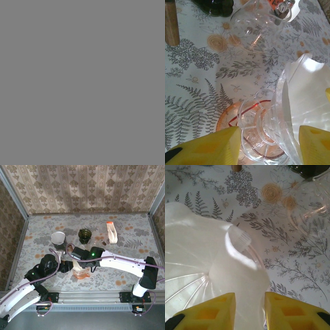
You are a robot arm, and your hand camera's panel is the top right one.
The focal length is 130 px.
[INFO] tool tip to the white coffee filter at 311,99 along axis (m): 0.060
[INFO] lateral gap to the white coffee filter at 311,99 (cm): right: 4.8
